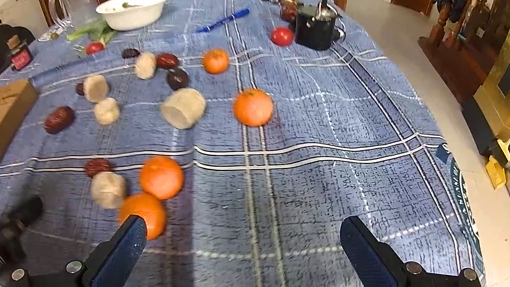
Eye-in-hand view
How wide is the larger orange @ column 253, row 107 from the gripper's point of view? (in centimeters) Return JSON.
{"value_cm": 3.7}
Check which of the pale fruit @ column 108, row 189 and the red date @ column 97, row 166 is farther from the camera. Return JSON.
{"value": "red date"}
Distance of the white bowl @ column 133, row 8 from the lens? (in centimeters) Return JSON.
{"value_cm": 32.5}
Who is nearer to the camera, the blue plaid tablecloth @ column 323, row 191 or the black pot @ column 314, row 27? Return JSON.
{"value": "blue plaid tablecloth"}
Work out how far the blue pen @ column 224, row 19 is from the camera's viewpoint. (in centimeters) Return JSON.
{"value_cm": 36.6}
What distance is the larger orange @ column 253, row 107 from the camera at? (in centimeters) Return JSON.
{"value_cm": 20.3}
